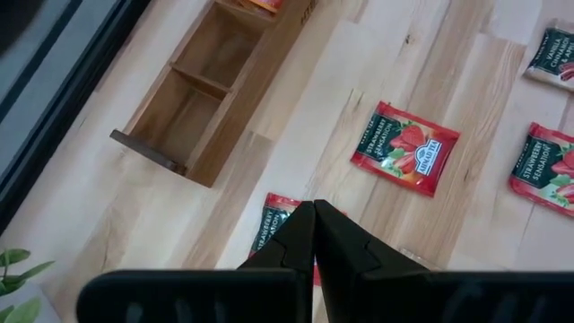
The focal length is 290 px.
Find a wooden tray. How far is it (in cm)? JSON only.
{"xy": [184, 129], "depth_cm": 29.5}
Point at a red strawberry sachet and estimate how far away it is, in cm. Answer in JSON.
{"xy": [407, 144], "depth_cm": 25.8}
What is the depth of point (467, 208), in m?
0.242
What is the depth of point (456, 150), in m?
0.254
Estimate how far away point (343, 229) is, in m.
0.080
